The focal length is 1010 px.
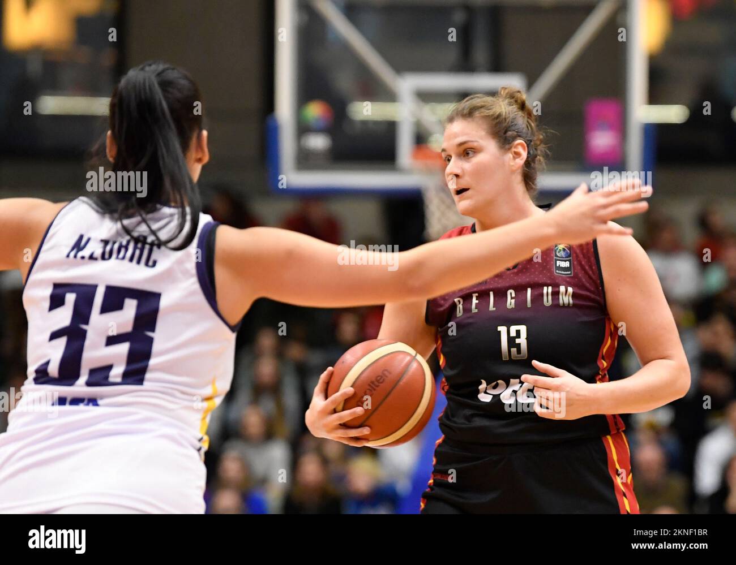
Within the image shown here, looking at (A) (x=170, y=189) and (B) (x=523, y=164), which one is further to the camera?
(B) (x=523, y=164)

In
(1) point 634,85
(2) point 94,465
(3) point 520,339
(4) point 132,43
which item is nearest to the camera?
(2) point 94,465

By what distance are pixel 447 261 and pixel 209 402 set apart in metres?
0.71

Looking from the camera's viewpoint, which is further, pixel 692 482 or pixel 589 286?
pixel 692 482

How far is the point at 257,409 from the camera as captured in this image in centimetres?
898

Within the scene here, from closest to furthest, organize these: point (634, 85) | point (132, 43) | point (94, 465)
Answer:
point (94, 465)
point (634, 85)
point (132, 43)

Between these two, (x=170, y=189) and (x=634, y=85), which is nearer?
(x=170, y=189)

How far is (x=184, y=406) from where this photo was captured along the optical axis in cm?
251

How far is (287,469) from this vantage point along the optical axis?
865 centimetres

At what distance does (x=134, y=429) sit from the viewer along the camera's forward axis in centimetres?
243

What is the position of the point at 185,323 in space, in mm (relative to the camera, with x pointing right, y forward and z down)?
(-449, 2488, 100)

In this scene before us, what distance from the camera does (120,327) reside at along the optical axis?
244cm

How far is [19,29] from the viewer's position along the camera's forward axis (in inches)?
435

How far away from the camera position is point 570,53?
8.62 m

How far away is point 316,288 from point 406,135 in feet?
19.4

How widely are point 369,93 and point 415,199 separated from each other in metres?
2.36

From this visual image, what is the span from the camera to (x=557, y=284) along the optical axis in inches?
128

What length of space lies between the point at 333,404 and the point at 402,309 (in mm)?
506

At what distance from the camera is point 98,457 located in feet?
7.82

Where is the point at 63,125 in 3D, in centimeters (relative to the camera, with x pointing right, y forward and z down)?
(-329, 1096, -170)

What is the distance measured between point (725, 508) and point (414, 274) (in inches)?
225

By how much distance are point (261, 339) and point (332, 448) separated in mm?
1375

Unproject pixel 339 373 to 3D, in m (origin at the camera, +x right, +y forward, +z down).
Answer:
(-0.09, 3.26, 0.29)
